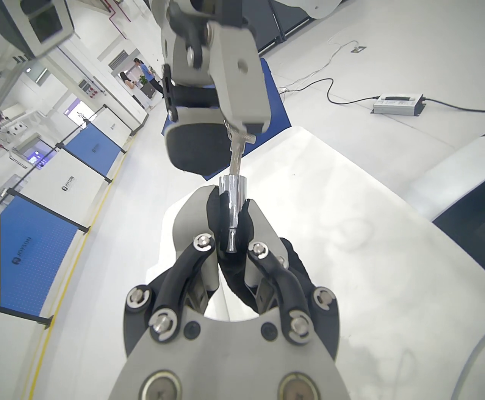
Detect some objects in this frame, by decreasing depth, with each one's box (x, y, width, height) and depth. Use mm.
- white partition panel: [93, 109, 39, 38]; 4958 mm
- blue partition panel: [65, 124, 55, 52]; 4024 mm
- white partition panel: [21, 150, 83, 74]; 3075 mm
- silver power adapter: [371, 94, 55, 22]; 1017 mm
- blue partition panel: [162, 58, 129, 122]; 656 mm

